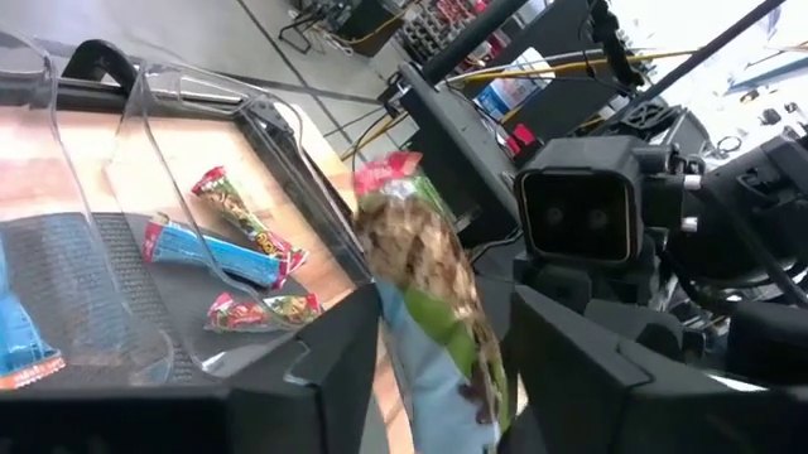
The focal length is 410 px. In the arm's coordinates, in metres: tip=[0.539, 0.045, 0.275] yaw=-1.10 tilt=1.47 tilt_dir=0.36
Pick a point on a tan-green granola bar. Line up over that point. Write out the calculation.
Tan-green granola bar: at (423, 273)
Where the gripper would land: (445, 301)
Offset right in the image ~ -0.013 m
Offset up in the image ~ -0.004 m
Image right, in the arm's axes = (cos(yaw), sin(yaw)) = (cos(-1.10), sin(-1.10)) = (0.454, -0.891)
Image up, in the arm's axes = (-sin(yaw), cos(yaw)) = (0.891, 0.454)
Move = offset right * image right + offset up * image up = -0.013 * (0.454, -0.891) + (-0.004) * (0.891, 0.454) = (-0.009, 0.010) m
Goal = tip + move = (0.539, 0.045) + (-0.009, 0.010) = (0.530, 0.055) m
Length of the move = sqrt((-0.009)**2 + 0.010**2) = 0.013 m
Lined up already (within 0.02 m)? 0.013 < 0.02, so yes
